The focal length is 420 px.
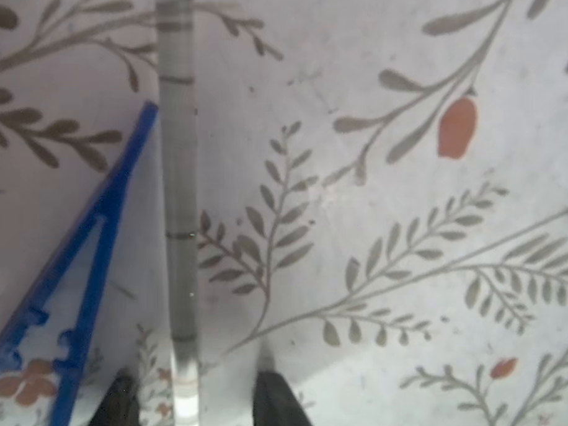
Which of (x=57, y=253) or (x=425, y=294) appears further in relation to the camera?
(x=425, y=294)

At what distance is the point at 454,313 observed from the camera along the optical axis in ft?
0.34

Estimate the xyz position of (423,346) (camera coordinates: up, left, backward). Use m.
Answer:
(-0.028, -0.030, -0.108)

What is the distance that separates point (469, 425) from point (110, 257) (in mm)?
99

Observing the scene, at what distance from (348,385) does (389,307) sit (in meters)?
0.02

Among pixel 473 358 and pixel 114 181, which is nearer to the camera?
pixel 114 181

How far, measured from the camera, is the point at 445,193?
0.297 feet

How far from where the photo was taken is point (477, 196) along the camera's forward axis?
9.3cm

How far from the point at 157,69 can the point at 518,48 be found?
0.06 m

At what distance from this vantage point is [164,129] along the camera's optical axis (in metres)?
0.07

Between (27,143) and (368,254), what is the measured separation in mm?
70

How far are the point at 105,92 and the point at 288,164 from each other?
0.117 ft

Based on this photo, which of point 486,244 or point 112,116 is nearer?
point 112,116

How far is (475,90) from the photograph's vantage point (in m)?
0.08

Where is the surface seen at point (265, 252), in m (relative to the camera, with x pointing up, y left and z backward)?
(-0.007, 0.005, -0.088)

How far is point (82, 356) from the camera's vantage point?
0.292ft

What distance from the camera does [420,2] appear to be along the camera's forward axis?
72mm

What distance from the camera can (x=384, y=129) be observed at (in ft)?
0.27

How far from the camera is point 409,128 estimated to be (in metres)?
0.08

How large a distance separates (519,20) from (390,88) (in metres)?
0.02

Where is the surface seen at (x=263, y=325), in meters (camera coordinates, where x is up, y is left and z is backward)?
(-0.023, 0.005, -0.096)
